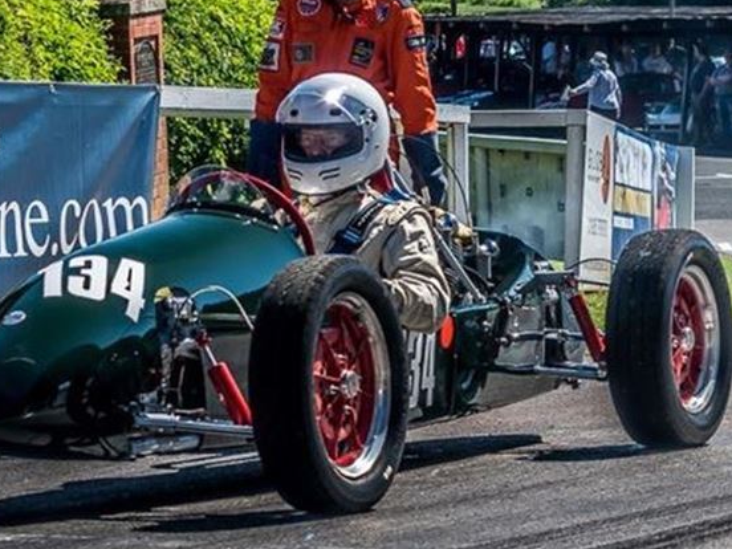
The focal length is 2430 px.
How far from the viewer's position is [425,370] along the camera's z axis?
8819 mm

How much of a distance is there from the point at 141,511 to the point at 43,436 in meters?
0.46

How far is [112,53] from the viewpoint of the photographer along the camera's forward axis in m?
18.1

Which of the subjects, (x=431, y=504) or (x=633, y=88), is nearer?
(x=431, y=504)

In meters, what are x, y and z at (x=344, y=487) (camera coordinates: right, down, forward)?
(-0.07, 0.64, 7.31)

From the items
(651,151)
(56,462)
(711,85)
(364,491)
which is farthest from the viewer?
(711,85)

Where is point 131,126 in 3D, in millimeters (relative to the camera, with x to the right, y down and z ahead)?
(-1197, -757, 12406)

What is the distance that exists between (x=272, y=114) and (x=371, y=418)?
2.59 meters

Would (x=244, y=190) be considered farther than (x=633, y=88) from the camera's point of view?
No

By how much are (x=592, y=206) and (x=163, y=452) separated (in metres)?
9.27

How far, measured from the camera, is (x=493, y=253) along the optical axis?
974 cm

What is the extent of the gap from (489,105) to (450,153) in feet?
102

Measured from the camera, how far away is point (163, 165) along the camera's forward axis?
14.7 meters

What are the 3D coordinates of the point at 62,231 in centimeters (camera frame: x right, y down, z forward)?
(-147, -21, 1173)

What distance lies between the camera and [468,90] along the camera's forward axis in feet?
166

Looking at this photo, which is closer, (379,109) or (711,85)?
(379,109)

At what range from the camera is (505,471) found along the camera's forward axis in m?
8.54

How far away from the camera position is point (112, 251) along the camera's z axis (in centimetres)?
769

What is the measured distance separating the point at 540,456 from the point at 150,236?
1966 millimetres

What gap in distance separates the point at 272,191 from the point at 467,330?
1.16 m

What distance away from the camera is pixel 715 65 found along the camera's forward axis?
155ft

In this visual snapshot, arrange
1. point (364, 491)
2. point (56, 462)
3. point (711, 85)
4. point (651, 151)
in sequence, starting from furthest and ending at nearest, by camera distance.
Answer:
point (711, 85) > point (651, 151) > point (56, 462) > point (364, 491)

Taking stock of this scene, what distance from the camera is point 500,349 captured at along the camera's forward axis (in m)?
9.41
